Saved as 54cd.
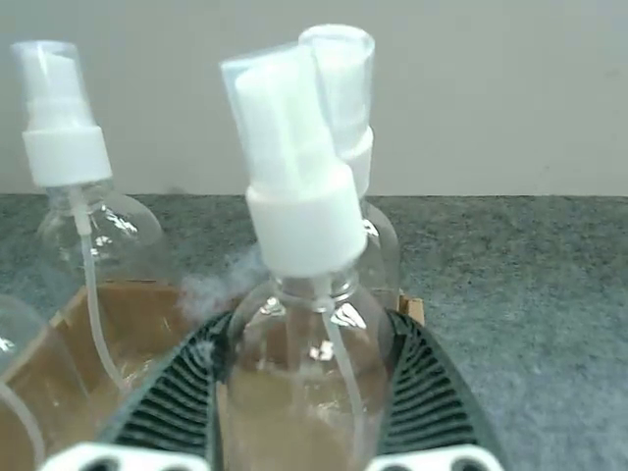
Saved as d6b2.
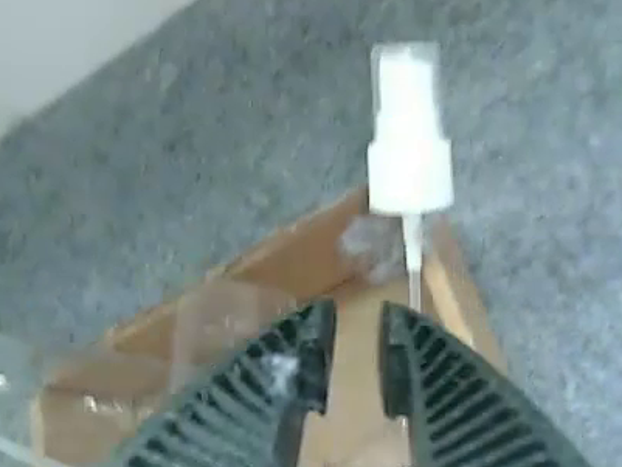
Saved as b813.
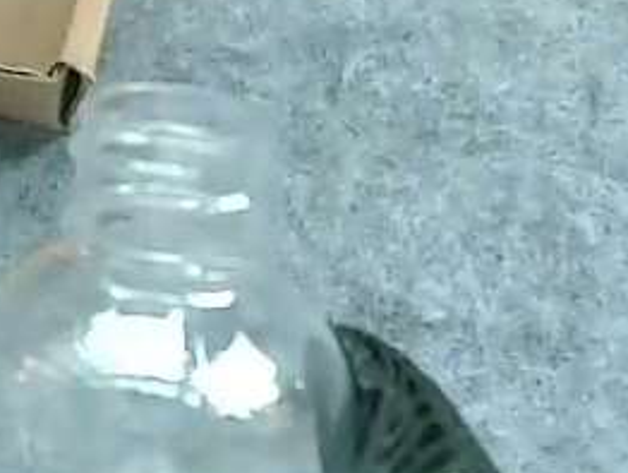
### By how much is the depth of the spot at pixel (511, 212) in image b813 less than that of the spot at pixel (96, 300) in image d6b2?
0.082 metres

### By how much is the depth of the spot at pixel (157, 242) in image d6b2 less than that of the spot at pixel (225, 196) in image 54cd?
0.052 metres

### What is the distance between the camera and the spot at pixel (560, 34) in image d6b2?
0.230 metres

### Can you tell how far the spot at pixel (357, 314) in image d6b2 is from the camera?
0.242 metres

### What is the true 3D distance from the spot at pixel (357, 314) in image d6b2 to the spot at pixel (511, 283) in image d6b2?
0.055 metres

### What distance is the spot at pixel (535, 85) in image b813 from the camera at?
0.242 metres

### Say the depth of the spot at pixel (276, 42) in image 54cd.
0.294 metres

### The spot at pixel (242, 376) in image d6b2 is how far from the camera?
0.108 metres

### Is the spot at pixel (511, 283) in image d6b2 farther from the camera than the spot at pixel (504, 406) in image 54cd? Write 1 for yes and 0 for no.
1

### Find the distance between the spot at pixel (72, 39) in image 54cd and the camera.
0.312 metres

